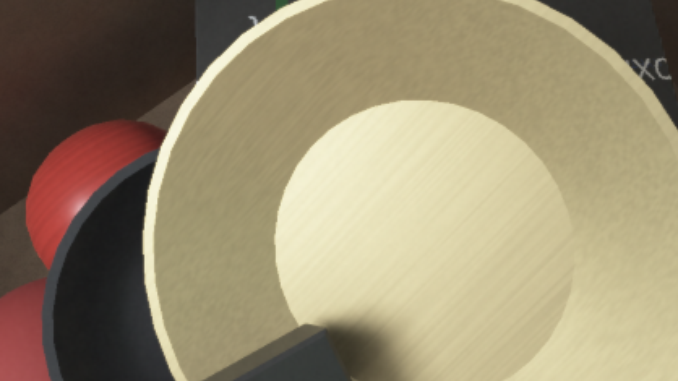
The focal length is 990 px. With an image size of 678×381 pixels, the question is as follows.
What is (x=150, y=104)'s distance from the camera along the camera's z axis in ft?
1.475

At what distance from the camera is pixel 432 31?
0.853 feet

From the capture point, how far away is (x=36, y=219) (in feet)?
1.106

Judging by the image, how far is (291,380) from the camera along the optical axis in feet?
0.847

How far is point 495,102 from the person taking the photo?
0.875ft

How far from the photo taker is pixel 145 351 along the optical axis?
29.6 cm

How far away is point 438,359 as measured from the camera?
0.924ft
